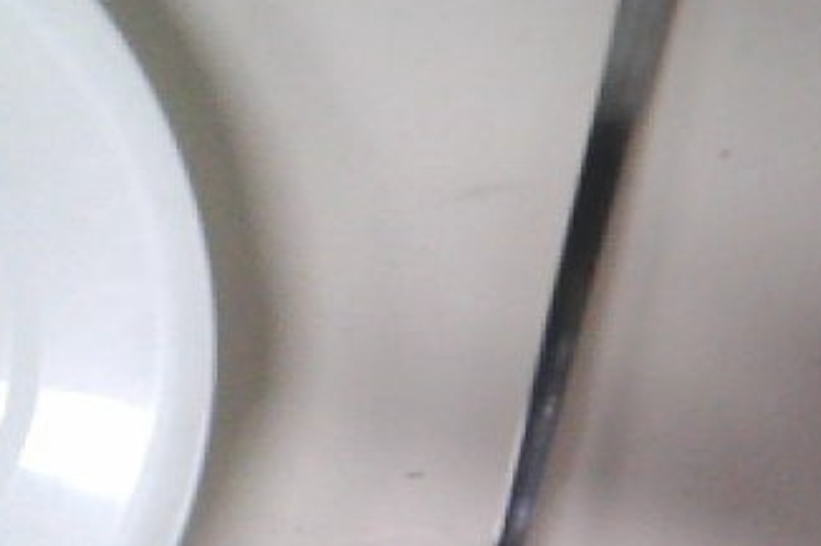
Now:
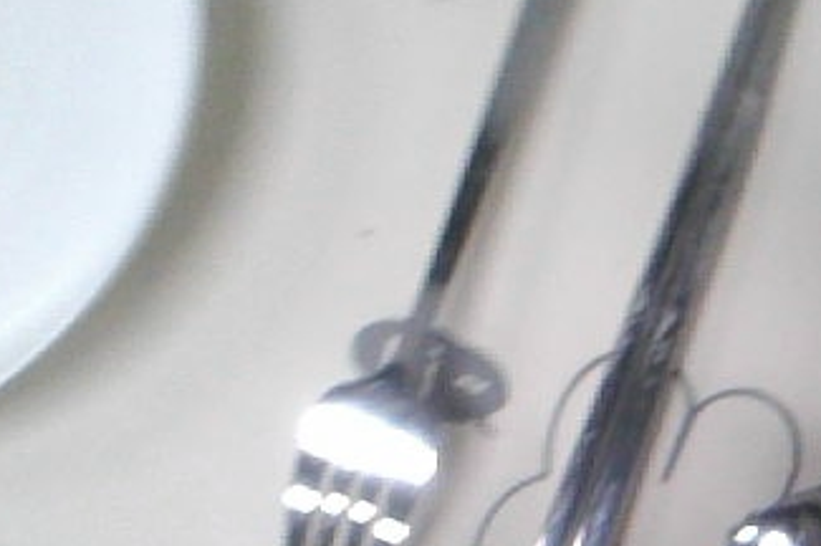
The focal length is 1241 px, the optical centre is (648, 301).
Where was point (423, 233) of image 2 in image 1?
[476, 459]
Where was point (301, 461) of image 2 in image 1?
out of view
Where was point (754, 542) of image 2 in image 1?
out of view
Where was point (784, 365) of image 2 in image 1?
out of view
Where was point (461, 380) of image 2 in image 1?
out of view
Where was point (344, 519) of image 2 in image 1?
out of view
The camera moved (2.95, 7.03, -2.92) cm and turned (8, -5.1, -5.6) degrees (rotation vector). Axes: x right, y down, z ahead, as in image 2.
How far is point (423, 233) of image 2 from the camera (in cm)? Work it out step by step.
Match in image 1: (476, 459)
Lens distortion: small
Without the rotation = (476, 459) rotated by (-8, 5.1, 5.6) degrees = (561, 624)
Disparity in y = 624 − 233 = 391 px
Pixels from centre = 624 − 301 = 323 px
Depth = (focal length × move down − pixels from centre × move ahead) / disparity = (1241 × 7.03 − 323 × (-2.92)) / 391 = (8724.23 − (-943.16)) / 391 = 9667.39 / 391 = 24.7 cm
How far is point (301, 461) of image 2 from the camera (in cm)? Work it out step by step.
Match in image 1: out of view, so can't triangulate
Depth ≈ 23.1 cm
